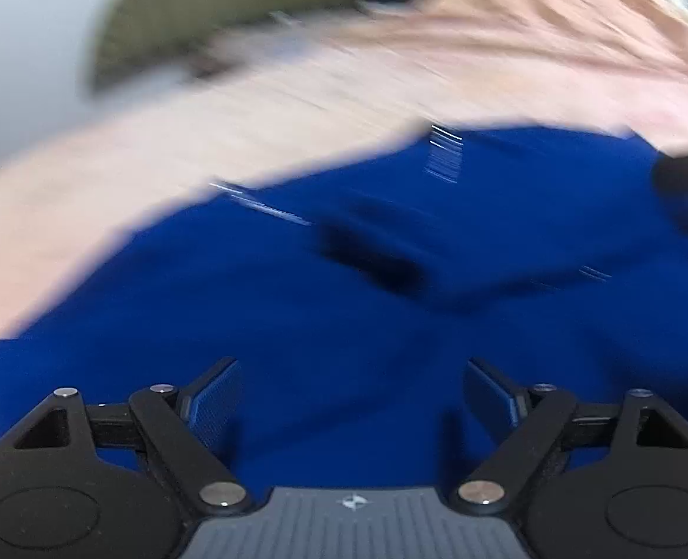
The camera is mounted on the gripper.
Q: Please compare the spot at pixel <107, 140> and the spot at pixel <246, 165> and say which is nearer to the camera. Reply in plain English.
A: The spot at pixel <246, 165> is closest.
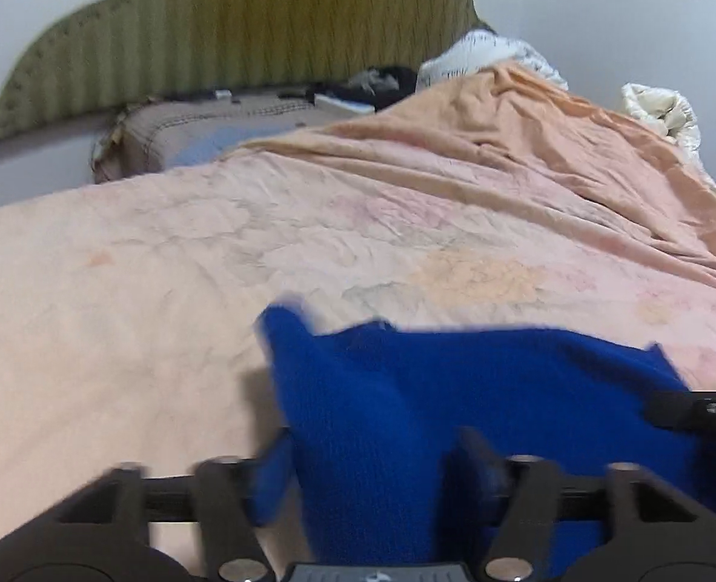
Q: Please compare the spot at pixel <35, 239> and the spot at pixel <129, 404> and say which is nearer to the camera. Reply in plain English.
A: The spot at pixel <129, 404> is closest.
